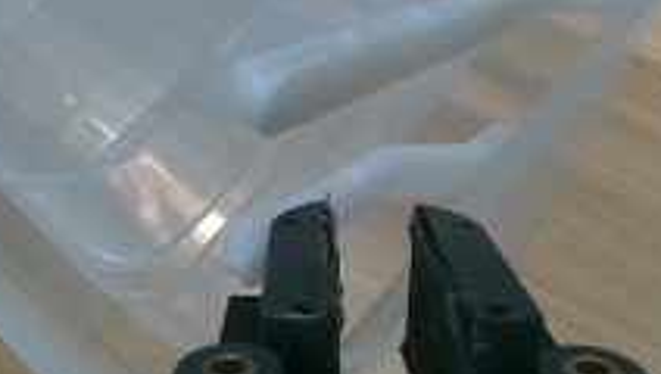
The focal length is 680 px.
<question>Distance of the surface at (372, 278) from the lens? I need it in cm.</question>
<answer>21.9</answer>
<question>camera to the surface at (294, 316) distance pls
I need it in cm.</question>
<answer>7.9</answer>
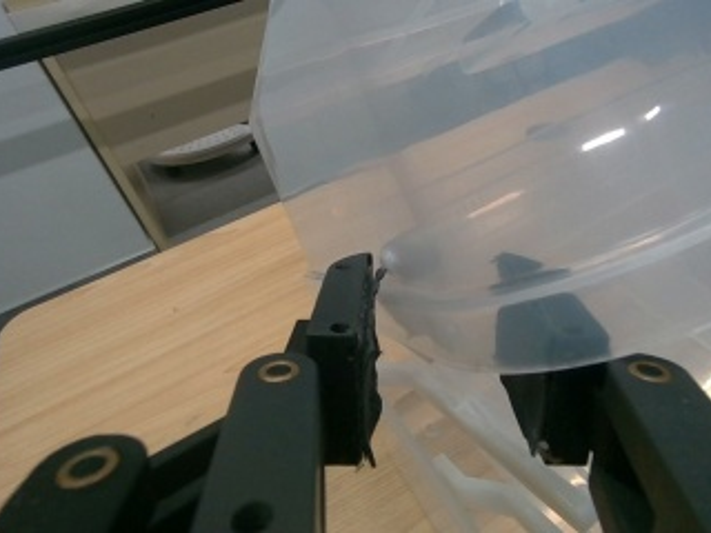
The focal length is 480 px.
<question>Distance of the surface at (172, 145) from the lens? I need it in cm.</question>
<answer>134.6</answer>
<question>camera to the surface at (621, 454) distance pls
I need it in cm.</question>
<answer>6.8</answer>
